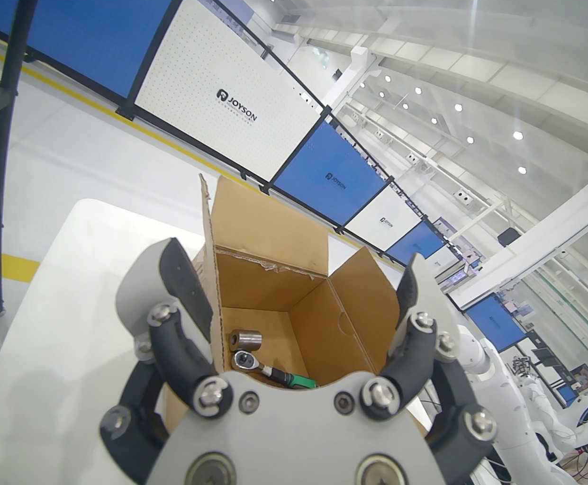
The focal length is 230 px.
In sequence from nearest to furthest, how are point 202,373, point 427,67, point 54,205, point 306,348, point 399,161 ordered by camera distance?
point 202,373, point 306,348, point 54,205, point 427,67, point 399,161

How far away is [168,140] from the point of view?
2135 millimetres

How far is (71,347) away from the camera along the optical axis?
0.278 meters

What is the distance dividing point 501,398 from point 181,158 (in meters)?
2.437

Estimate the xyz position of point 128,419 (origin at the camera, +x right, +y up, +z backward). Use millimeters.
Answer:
(-47, -51, -61)

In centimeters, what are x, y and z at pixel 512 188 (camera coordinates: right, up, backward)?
(513.8, 127.8, -495.9)

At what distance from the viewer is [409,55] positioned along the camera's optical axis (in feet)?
16.580

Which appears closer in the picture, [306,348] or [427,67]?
[306,348]

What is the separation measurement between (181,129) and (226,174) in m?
0.571

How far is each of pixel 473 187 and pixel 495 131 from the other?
143.7cm

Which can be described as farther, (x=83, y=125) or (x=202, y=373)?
(x=83, y=125)

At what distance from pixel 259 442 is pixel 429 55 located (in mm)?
7040

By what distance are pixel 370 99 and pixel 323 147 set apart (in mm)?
5979

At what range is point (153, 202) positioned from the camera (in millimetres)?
1448

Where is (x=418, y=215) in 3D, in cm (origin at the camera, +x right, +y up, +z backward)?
(205.9, 44.2, -369.4)

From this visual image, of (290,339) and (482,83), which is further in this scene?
(482,83)

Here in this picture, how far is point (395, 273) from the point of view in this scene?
405.5 centimetres

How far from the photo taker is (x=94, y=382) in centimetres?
27.1

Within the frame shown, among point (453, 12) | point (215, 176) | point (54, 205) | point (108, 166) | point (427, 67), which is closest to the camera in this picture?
point (54, 205)

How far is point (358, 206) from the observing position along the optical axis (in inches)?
130.41

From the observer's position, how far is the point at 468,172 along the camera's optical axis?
5.701 meters

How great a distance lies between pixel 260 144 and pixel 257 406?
8.482ft

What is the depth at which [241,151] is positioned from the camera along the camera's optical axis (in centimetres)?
238.4
